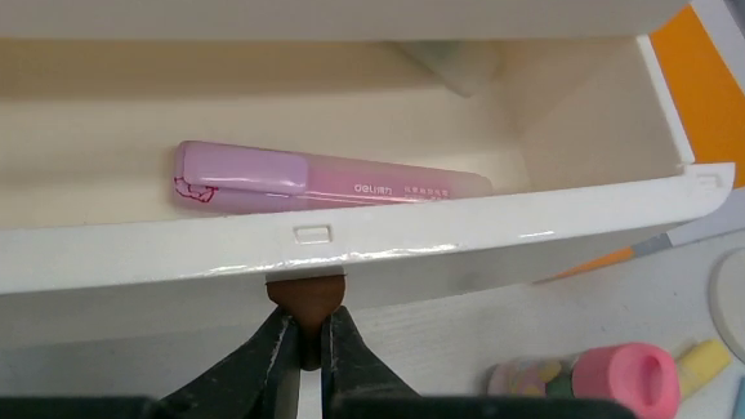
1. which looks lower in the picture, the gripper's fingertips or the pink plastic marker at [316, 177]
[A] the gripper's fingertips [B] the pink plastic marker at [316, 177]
[A] the gripper's fingertips
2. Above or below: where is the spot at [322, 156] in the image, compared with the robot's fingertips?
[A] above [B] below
[A] above
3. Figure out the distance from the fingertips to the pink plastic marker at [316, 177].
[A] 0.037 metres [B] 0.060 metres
[B] 0.060 metres
